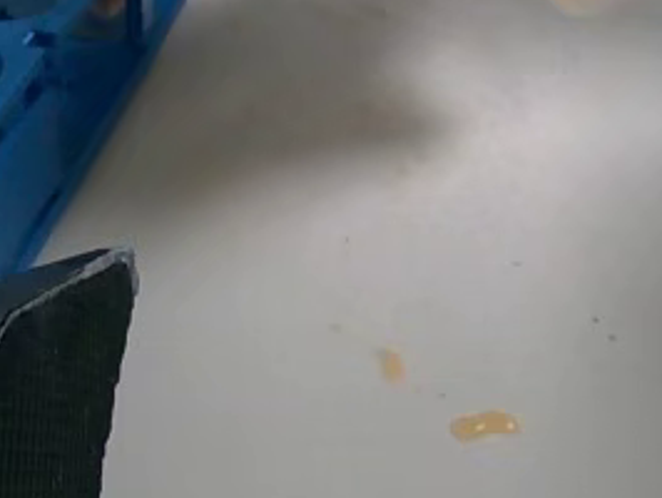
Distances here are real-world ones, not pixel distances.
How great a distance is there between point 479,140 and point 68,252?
120mm

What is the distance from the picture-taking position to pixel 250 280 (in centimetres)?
22.3

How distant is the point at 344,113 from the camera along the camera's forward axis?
280 mm

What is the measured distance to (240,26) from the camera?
311 mm

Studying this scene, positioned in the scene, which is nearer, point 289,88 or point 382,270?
point 382,270

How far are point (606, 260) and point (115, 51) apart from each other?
5.65 inches

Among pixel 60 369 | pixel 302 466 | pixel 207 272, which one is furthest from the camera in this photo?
pixel 207 272

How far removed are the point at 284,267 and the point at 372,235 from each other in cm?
2.5

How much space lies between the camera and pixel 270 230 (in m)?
0.237

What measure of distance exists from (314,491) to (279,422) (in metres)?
0.017

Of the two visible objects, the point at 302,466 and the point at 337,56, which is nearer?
the point at 302,466

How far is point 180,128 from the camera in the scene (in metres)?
0.265

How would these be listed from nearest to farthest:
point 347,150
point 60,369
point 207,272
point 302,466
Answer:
point 60,369, point 302,466, point 207,272, point 347,150

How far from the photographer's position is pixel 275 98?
28.2 cm

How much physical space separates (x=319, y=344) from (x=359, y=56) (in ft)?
0.414

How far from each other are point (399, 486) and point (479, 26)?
0.194 m

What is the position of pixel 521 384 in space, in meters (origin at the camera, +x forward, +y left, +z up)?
(0.208, -0.040, -0.029)

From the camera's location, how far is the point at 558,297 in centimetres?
23.0

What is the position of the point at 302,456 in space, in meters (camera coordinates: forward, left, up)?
(0.188, 0.005, -0.039)

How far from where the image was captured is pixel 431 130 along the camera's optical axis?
0.915 ft

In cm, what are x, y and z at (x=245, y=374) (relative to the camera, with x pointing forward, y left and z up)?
(20.1, 1.7, -2.5)

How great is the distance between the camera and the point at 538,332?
0.220m
